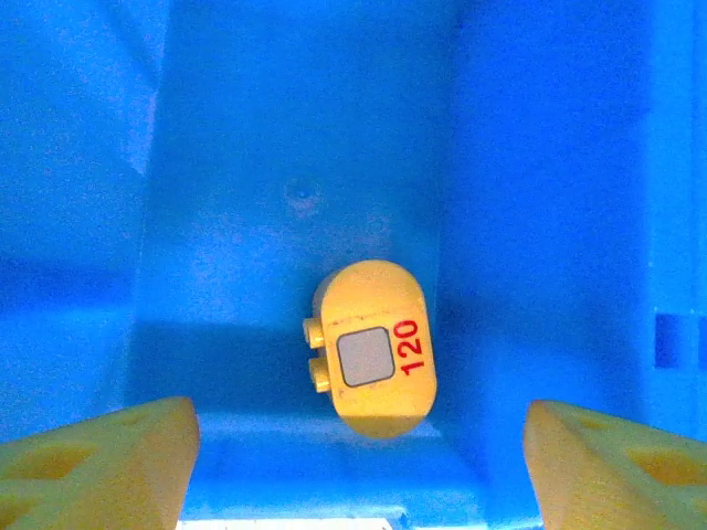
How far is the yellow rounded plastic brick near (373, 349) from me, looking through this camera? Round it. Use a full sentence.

Along the camera's viewing axis, the yellow rounded plastic brick near (373, 349) is 15 centimeters out.

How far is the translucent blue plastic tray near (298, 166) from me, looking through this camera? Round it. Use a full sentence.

Along the camera's viewing axis, the translucent blue plastic tray near (298, 166) is 18 centimeters out.

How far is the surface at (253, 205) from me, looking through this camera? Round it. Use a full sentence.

Along the camera's viewing axis, the surface at (253, 205) is 18 centimeters out.

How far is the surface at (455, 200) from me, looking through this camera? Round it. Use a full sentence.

Along the camera's viewing axis, the surface at (455, 200) is 18 centimeters out.

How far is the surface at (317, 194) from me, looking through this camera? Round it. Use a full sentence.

Along the camera's viewing axis, the surface at (317, 194) is 18 centimeters out.

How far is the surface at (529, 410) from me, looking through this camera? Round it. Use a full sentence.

Along the camera's viewing axis, the surface at (529, 410) is 9 centimeters out.

